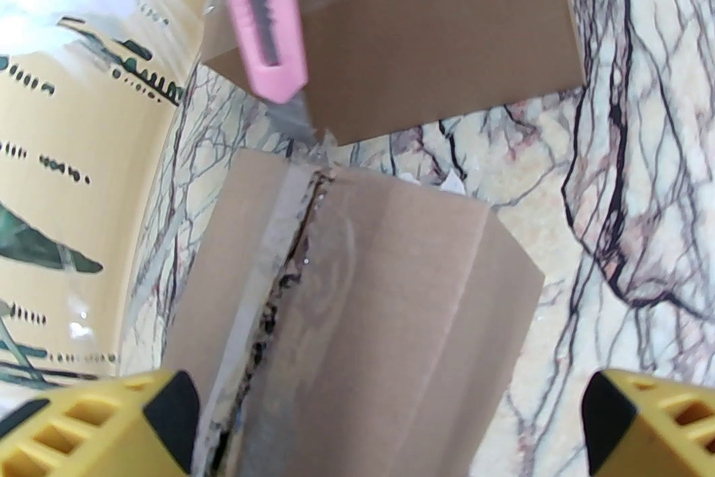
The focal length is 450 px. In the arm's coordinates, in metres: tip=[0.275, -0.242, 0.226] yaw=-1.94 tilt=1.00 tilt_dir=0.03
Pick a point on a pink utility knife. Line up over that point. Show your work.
Pink utility knife: at (266, 18)
Going straight down, the gripper lands at: (537, 364)
Gap right in the image ≈ -0.046 m
Gap up in the image ≈ 0.128 m
Image right, in the arm's axes = (cos(yaw), sin(yaw)) = (cos(-1.94), sin(-1.94)) = (-0.361, -0.933)
Image up, in the arm's axes = (-sin(yaw), cos(yaw)) = (0.933, -0.361)
Move = gap right * image right + gap up * image up = -0.046 * (-0.361, -0.933) + 0.128 * (0.933, -0.361) = (0.136, -0.003) m
Goal = tip + move = (0.275, -0.242) + (0.136, -0.003) = (0.411, -0.245) m
Distance to move = sqrt(0.136^2 + (-0.003)^2) = 0.136 m
Lined up before the move (within 0.02 m)? 0.136 >= 0.02, so no
